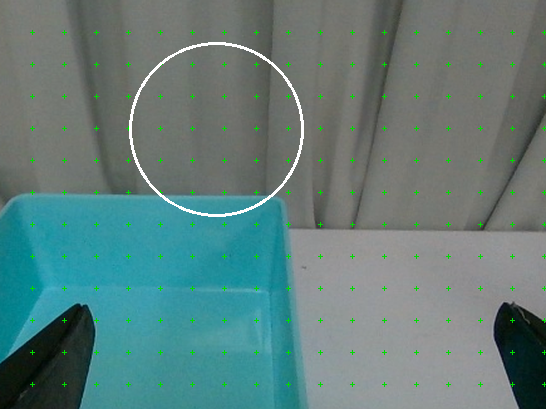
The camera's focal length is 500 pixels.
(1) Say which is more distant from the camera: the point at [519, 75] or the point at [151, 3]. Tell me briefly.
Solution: It's the point at [519, 75].
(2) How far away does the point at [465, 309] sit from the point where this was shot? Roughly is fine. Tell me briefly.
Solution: Close to 0.49 m.
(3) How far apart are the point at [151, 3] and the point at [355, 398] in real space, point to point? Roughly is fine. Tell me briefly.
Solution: They're about 0.37 m apart.
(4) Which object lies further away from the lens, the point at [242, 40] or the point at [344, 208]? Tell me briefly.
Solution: The point at [344, 208] is further away.
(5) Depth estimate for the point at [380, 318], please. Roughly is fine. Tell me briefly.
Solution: Depth: 0.47 m.
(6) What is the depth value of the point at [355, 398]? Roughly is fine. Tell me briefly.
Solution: Its depth is about 0.40 m.
